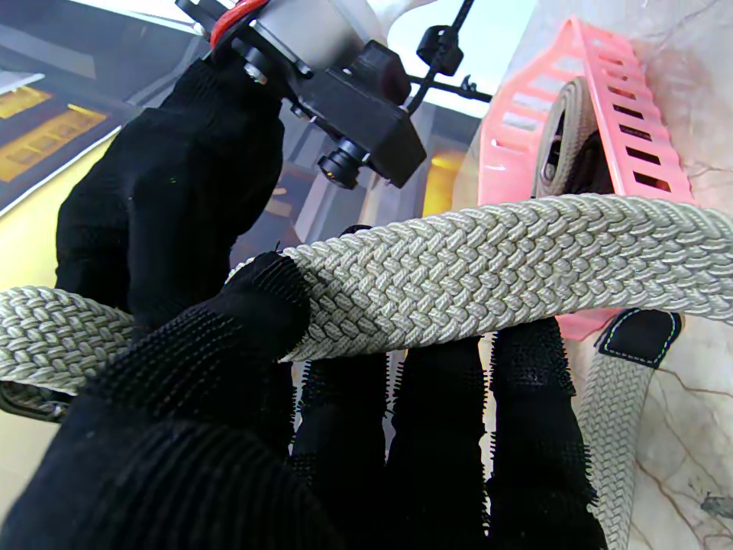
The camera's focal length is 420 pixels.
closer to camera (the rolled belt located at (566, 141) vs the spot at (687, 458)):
spot at (687, 458)
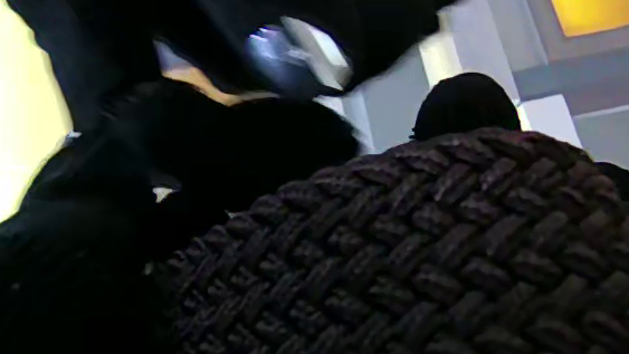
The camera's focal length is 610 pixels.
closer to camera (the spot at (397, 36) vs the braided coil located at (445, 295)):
braided coil located at (445, 295)
